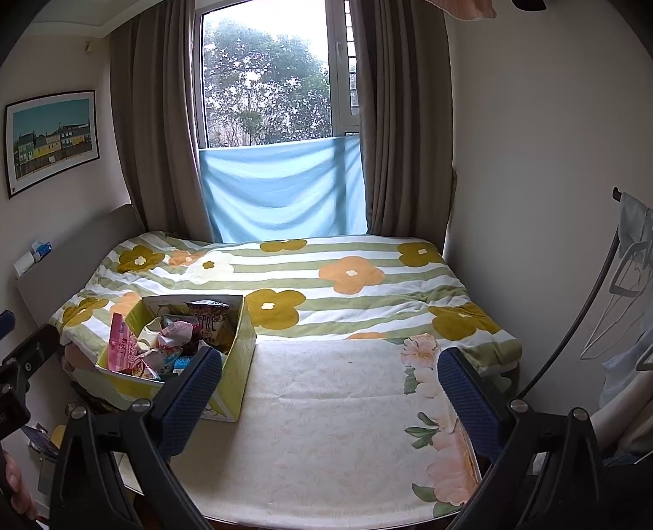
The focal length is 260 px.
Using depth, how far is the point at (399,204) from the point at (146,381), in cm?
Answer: 155.4 centimeters
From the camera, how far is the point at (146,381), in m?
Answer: 0.333 meters
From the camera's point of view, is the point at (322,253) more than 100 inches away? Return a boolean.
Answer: false
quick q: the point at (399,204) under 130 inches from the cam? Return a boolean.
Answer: true
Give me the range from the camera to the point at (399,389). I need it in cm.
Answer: 46.7 centimeters
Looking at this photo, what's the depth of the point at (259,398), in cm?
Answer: 46.1 centimeters
